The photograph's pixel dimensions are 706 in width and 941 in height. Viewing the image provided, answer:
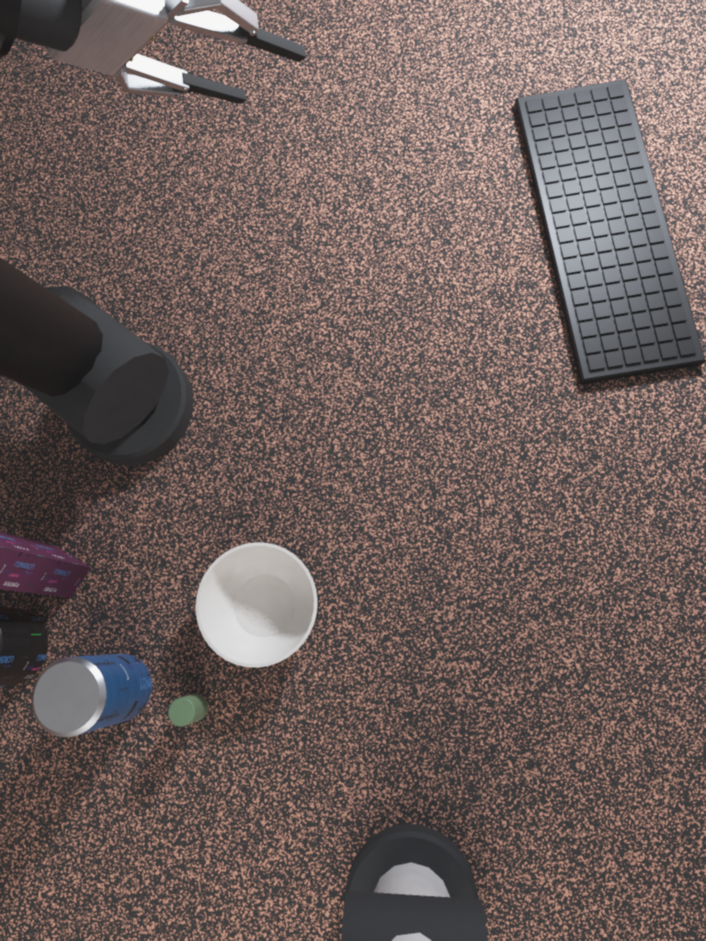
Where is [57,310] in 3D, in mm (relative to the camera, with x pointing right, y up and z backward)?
(-232, 126, -557)

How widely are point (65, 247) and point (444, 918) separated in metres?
0.79

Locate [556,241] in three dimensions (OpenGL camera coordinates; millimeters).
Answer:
(226, 254, -788)

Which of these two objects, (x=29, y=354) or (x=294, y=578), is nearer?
(x=29, y=354)

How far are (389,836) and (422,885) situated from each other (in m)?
0.07

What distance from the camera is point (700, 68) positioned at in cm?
84.1

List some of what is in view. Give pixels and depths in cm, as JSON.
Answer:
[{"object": "cylinder", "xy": [187, 709], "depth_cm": 66.8}, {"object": "keyboard", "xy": [607, 233], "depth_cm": 78.2}]

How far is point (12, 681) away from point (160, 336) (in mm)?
394

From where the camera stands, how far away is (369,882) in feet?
2.08

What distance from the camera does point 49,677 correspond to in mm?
610

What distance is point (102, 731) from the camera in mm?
715

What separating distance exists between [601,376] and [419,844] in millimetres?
493

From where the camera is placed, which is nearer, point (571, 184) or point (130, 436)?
point (130, 436)

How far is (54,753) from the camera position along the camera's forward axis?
714mm

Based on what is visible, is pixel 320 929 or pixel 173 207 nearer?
pixel 320 929

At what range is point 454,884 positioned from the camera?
24.78 inches

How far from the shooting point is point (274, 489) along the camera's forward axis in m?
0.76

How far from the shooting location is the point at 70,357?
580 mm
